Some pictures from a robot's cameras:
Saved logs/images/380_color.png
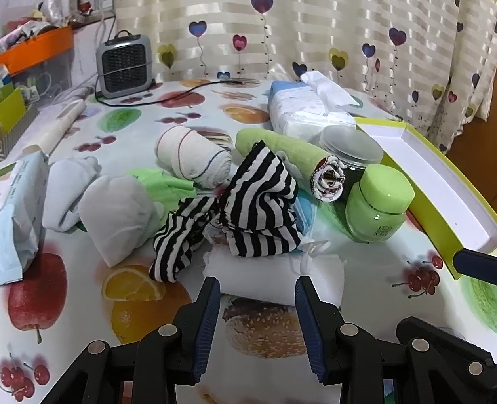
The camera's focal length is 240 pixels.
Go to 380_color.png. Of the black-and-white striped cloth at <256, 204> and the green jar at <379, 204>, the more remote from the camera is the green jar.
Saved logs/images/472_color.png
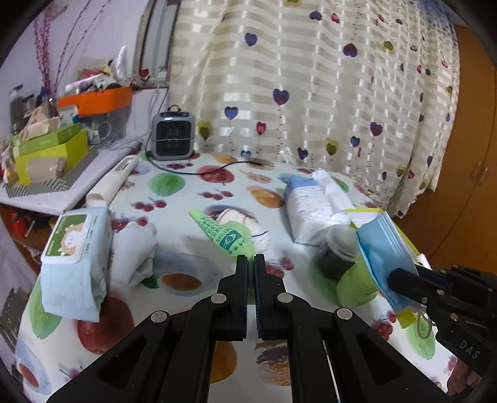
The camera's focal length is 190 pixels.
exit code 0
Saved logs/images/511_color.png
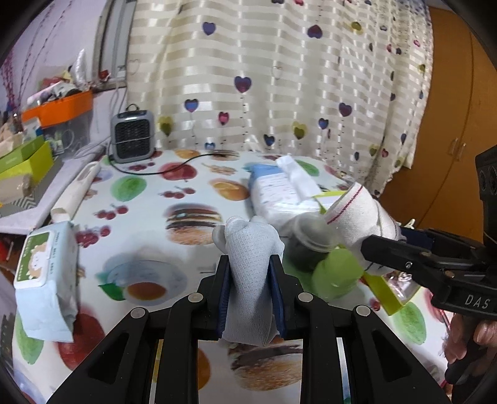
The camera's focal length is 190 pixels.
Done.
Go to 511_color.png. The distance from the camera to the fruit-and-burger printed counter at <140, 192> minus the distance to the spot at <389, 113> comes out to -351 millimeters.
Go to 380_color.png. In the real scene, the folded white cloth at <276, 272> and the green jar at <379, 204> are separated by 104 millimeters, point to point.
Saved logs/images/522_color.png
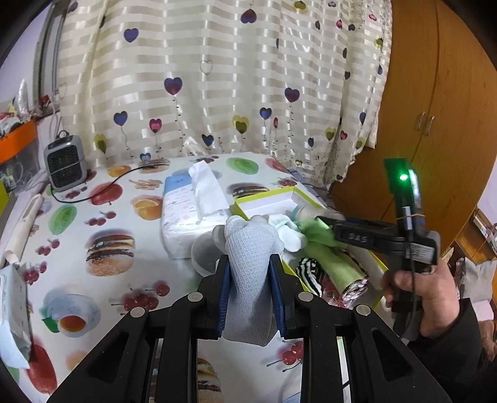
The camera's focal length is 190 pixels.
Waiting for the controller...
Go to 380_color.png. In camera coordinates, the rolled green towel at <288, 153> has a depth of 198 millimeters.
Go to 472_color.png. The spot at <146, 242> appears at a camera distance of 213 millimeters.
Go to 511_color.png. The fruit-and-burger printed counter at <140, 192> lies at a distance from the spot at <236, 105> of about 463 millimeters.
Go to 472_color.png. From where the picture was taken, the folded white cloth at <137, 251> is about 198 millimeters away.
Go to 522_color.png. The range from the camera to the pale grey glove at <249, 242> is 107 millimeters.
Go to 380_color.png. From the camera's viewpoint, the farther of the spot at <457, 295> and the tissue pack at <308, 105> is the tissue pack at <308, 105>.
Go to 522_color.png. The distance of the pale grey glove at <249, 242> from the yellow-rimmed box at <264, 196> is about 274 millimeters.
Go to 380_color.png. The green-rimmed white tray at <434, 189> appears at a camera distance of 291 millimeters.
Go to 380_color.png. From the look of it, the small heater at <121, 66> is 400 millimeters from the camera.
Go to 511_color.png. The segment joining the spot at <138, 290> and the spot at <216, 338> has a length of 182 millimeters.
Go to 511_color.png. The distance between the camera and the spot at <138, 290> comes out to 192 millimeters.
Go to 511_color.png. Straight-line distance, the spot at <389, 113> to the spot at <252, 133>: 742 millimeters.
